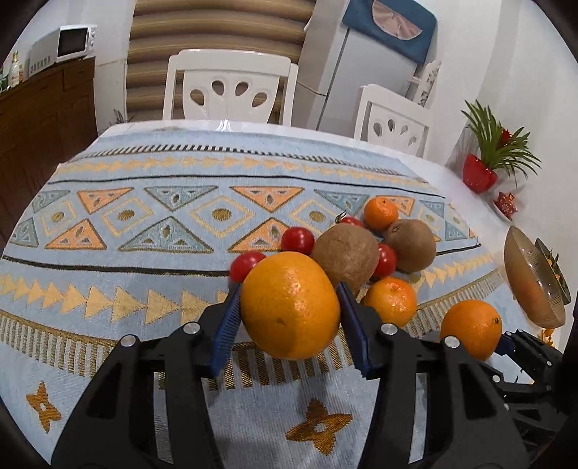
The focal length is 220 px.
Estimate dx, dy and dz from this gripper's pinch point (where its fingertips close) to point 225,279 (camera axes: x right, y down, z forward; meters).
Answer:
(-0.048, 0.002, 0.032)

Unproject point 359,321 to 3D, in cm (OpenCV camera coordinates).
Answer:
(2.8, 3.7, 8.1)

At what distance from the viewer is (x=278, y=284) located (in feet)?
0.30

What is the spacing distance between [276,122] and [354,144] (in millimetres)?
1308

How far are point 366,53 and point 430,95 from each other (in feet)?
1.25

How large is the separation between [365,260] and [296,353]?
87mm

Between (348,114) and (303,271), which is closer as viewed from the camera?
(303,271)

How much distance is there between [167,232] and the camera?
0.576 ft

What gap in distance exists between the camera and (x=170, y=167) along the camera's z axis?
23.9 centimetres

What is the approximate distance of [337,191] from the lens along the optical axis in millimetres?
283

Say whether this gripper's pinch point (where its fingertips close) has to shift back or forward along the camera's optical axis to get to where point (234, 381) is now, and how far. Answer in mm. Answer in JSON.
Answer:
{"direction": "back", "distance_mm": 20}

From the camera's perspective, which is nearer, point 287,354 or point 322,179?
point 287,354

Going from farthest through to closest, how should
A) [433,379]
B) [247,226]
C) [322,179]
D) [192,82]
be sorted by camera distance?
[192,82] → [322,179] → [247,226] → [433,379]

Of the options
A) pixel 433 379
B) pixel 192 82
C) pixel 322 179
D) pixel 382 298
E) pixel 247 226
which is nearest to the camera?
pixel 433 379

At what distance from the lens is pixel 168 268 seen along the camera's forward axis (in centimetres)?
15.3

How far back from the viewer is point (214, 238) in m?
0.19

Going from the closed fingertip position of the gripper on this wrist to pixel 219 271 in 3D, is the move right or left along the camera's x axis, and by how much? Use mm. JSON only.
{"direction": "left", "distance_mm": 54}

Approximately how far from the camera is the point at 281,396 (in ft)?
0.36

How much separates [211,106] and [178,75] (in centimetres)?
14.3

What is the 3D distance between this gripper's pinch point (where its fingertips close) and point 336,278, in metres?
0.04

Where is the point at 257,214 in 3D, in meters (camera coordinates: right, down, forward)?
(-0.032, -0.017, 0.219)

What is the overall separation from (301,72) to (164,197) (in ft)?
4.44

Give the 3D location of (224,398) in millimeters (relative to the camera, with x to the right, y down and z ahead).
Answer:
(-38, 99, 101)

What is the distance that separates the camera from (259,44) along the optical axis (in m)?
1.16

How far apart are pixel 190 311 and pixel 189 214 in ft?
0.32

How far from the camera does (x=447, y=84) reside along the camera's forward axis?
58.9 cm

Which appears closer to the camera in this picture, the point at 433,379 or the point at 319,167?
the point at 433,379
